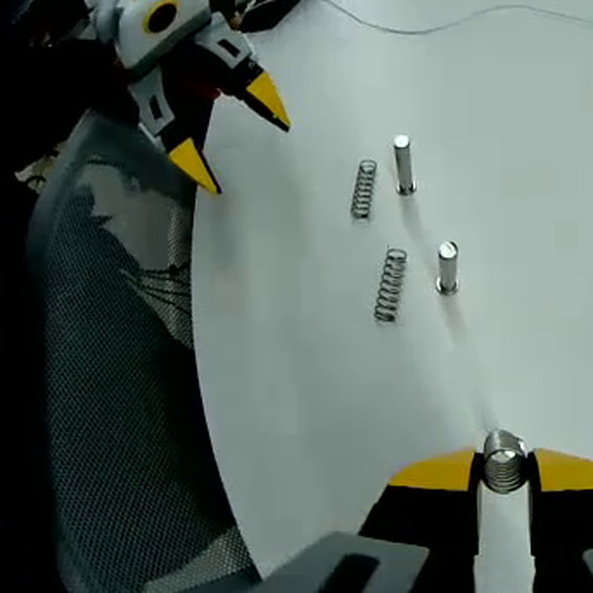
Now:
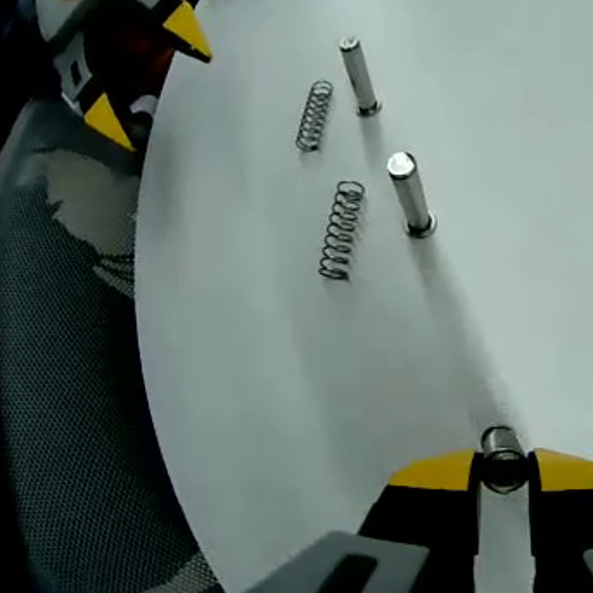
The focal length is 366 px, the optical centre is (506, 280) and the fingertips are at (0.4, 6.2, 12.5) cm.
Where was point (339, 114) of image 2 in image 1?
[382, 189]
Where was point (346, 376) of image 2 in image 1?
[391, 392]
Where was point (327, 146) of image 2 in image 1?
[374, 214]
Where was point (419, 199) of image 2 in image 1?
[452, 270]
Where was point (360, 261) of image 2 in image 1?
[402, 308]
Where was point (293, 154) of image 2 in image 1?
[346, 218]
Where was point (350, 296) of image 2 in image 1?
[395, 335]
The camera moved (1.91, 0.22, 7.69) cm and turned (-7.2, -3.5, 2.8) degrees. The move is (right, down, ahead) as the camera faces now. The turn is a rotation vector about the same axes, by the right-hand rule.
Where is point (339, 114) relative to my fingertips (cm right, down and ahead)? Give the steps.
Same point in image 1: (382, 189)
Lens distortion: too large to triangulate
Estimated depth: about 20.4 cm
Right of the camera: about -10.9 cm
Down from the camera: about -10.8 cm
From the fingertips = (right, down, depth) - fingertips = (-10.9, -10.8, 20.4) - (0.4, 6.2, 12.5) = (-11.3, -17.0, 7.9) cm
Between the fingers? no
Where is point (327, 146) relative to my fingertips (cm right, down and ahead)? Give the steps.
Same point in image 1: (374, 214)
Lens distortion: too large to triangulate
Estimated depth: about 19.7 cm
Right of the camera: about -11.1 cm
Down from the camera: about -8.4 cm
From the fingertips = (right, down, depth) - fingertips = (-11.1, -8.4, 19.7) - (0.4, 6.2, 12.5) = (-11.5, -14.6, 7.2) cm
Between the fingers? no
